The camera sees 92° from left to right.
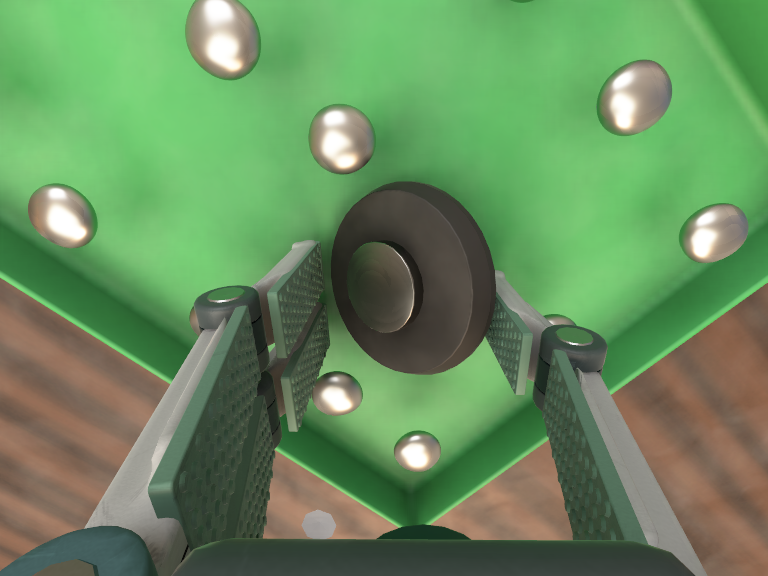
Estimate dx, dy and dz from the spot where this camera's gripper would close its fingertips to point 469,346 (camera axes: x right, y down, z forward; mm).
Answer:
(27, 12, -27)

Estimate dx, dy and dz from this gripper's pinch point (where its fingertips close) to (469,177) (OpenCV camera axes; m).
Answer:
(0.036, -0.067, 0.011)

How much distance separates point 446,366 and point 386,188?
81mm

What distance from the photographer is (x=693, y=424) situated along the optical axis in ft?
0.828

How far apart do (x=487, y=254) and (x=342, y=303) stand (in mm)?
81

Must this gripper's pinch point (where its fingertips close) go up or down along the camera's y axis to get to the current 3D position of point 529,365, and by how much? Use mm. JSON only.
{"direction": "down", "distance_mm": 18}

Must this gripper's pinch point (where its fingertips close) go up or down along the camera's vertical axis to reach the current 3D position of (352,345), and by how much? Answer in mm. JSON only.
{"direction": "down", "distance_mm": 23}

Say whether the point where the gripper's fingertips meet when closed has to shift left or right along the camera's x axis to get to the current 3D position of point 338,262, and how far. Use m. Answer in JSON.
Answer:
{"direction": "left", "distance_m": 0.031}

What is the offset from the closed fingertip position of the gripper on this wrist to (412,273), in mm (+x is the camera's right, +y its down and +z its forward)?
(4, -17, -29)

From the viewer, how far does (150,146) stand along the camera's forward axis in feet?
0.588

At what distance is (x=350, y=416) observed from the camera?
0.242 m

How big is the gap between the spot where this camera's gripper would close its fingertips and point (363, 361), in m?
0.065

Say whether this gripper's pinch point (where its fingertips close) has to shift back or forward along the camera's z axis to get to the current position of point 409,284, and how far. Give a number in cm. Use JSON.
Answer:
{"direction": "back", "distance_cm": 2.9}

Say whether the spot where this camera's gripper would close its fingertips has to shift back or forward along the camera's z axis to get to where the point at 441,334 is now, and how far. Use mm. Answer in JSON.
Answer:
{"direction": "back", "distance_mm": 26}

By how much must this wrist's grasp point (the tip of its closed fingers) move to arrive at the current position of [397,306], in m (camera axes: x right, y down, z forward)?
(-0.002, -0.004, -0.024)

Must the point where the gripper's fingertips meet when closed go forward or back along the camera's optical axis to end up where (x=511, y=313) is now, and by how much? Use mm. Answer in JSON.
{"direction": "back", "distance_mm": 34}

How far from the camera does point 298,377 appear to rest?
5.68 inches

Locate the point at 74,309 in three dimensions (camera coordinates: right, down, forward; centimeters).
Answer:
(-15.4, 1.1, 18.3)

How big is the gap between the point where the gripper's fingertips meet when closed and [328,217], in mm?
63

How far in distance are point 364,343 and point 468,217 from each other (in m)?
0.081
